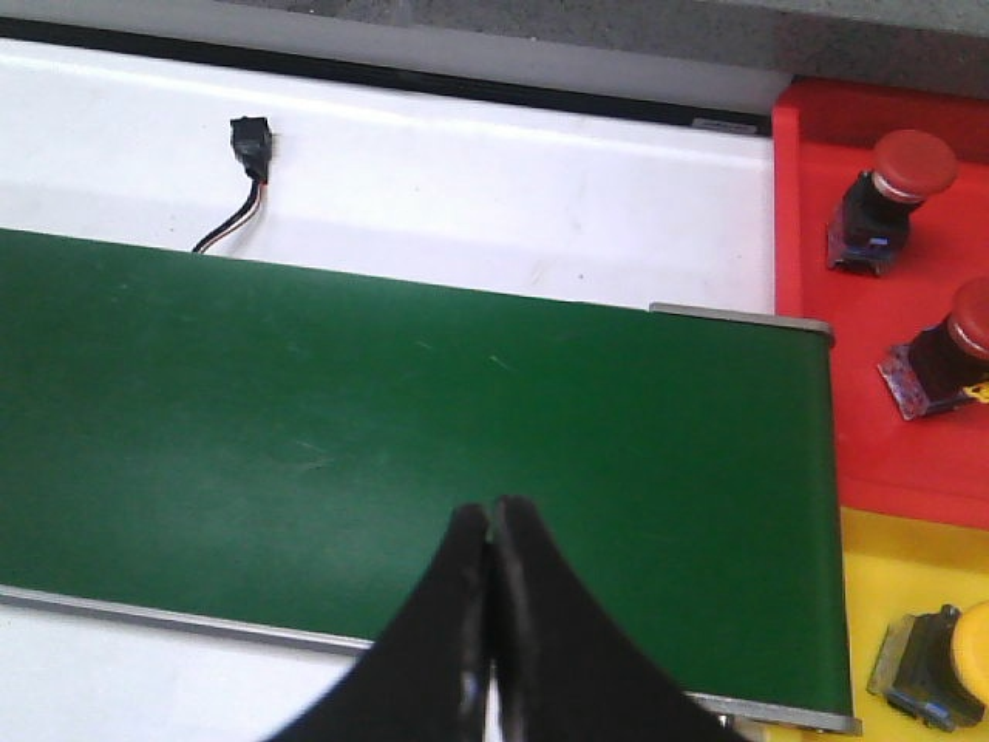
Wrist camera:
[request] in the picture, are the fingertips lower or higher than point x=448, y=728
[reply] higher
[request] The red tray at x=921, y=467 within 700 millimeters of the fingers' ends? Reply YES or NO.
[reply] YES
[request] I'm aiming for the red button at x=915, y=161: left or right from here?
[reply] right
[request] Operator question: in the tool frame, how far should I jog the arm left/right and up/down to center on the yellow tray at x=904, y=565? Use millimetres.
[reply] right by 182; down by 139
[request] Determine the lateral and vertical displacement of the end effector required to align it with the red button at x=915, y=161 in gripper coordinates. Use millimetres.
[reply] right by 193; up by 29
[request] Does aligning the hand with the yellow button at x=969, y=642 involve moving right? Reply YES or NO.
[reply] YES
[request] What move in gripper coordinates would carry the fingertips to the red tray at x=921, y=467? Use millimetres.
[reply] right by 201; down by 108; forward by 227
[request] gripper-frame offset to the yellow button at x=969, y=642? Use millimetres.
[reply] right by 161; down by 114; forward by 115
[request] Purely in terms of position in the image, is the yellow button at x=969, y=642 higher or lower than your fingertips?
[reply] lower
